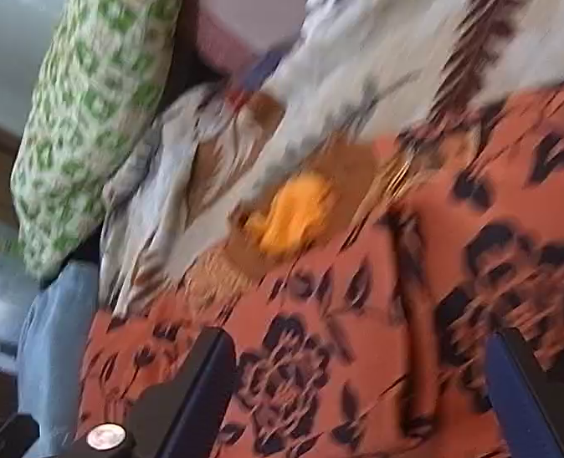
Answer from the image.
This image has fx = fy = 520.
the depth at pixel <110, 188>? In inches, please.
=> Approximately 27.5 inches.
depth from camera for pixel <17, 190>
In inches, please.
=> It's roughly 28.2 inches from the lens.
Pixel <439, 440>: more than 3.6 inches from the lens or not?
=> Yes.
Pixel <480, 220> is how far from the camera? In inches, please.
=> 8.1 inches.
I'd like the distance from the camera to pixel <90, 239>. In inches, please.
=> It's 29.5 inches away.
Which lies at a shorter distance from the camera: pixel <432, 180> or pixel <383, 129>?
=> Pixel <432, 180>, by the look of it.
